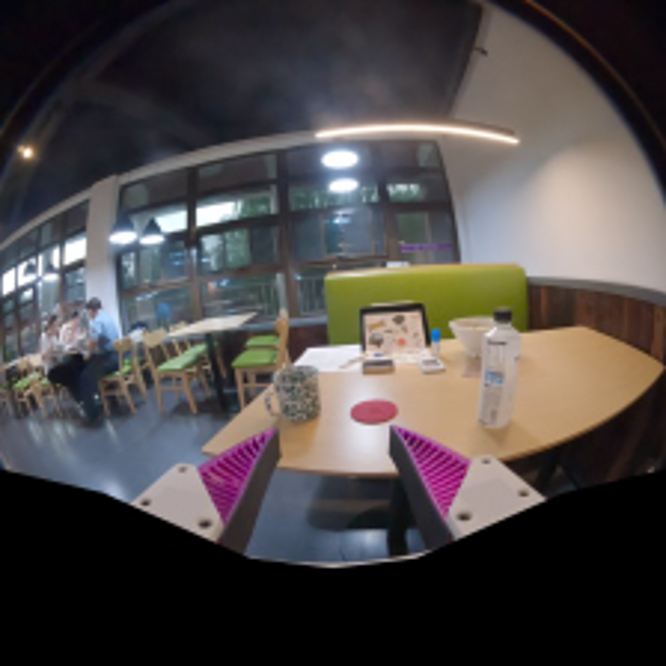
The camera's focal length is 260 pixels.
Input: how far between point 441,150 and point 337,156
[metres]
Output: 1.75
Input: How far is the cup at pixel 295,390 from me, looking through this camera? [metres]
Output: 0.47
Input: Find the depth of point 382,515. [metres]
Output: 0.91
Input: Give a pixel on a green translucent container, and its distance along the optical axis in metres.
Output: No green translucent container visible
